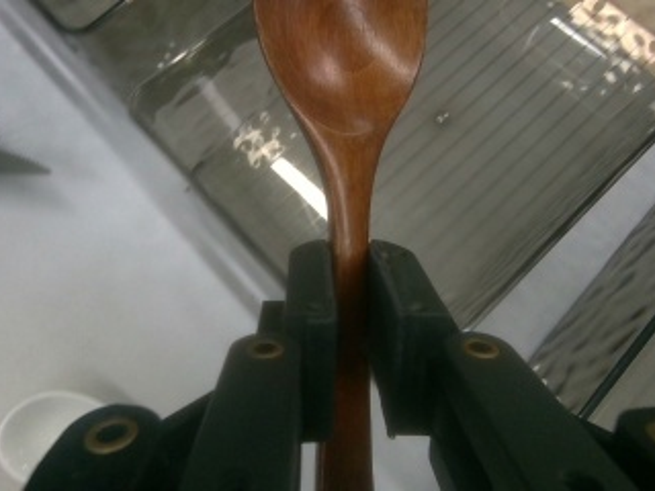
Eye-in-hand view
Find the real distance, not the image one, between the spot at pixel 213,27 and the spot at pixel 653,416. 27.8 cm
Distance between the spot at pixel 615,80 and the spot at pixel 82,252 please 31.5 cm
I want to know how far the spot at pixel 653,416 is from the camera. 5.8 cm
